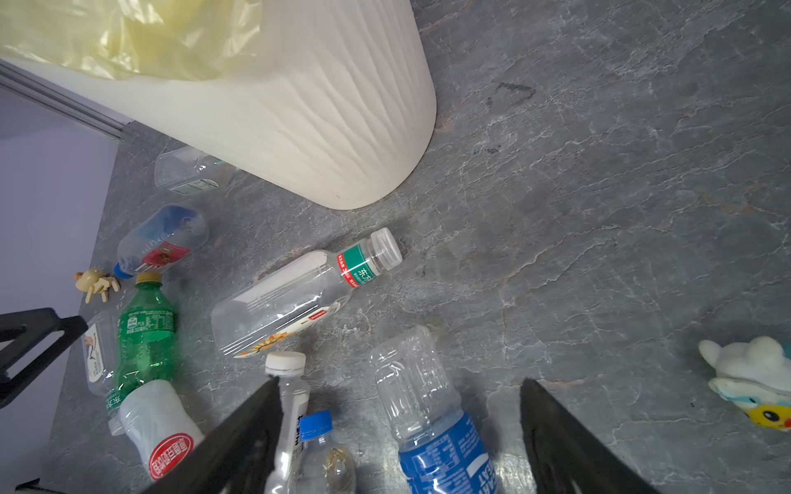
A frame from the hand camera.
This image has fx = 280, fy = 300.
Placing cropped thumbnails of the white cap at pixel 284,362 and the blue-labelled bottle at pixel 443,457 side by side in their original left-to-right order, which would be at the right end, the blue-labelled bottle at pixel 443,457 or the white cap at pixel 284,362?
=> the blue-labelled bottle
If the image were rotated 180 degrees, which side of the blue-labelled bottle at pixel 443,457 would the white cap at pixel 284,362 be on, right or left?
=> right
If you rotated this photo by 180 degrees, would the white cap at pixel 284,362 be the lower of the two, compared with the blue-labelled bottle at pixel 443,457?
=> yes
